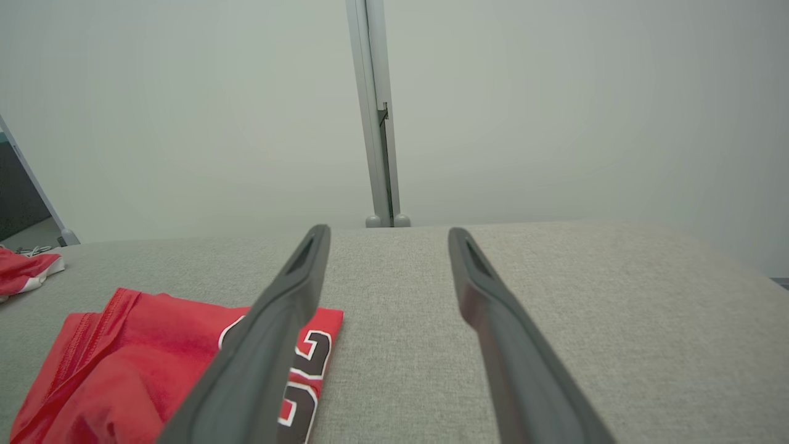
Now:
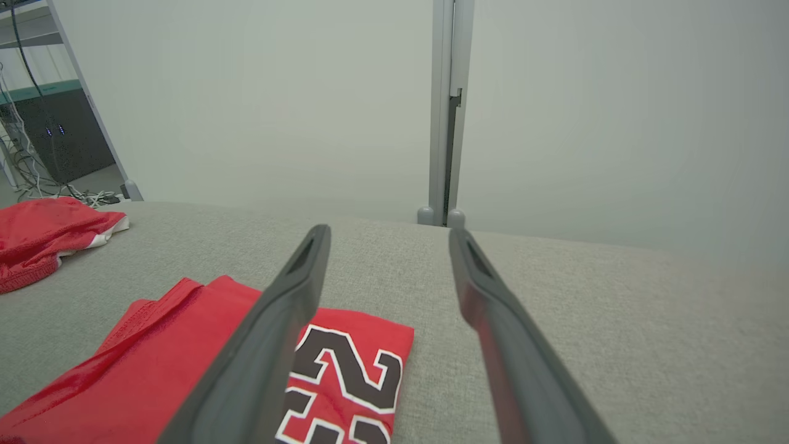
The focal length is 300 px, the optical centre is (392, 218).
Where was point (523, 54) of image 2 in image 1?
[434, 67]
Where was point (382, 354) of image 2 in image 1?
[312, 333]
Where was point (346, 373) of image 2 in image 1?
hidden
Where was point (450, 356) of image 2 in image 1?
[376, 328]
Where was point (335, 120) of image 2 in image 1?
[273, 143]
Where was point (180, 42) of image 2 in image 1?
[108, 83]
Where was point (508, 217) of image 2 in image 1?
[448, 215]
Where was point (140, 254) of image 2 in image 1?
[77, 291]
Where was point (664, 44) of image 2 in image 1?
[550, 47]
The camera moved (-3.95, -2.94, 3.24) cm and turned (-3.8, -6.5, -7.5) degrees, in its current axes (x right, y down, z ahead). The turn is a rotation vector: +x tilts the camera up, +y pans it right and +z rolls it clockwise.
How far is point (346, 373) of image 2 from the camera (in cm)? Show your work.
Match in image 1: hidden, so can't triangulate
Estimated depth ~ 18.7 cm
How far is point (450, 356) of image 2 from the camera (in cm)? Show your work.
Match in image 1: (376, 328)
Lens distortion: small
Corrected for the turn = (376, 328) rotated by (3.8, 6.5, 7.5) degrees = (397, 305)
Disparity in x = 397 - 450 = -53 px
Pixels from centre = 397 - 392 = 5 px
Depth = (focal length * move right - pixels from centre * move ahead) / disparity = (300 * (-3.95) - 5 * 3.24) / (-53) = (-1185 - 16.2) / (-53) = -1201.2 / (-53) = 22.7 cm
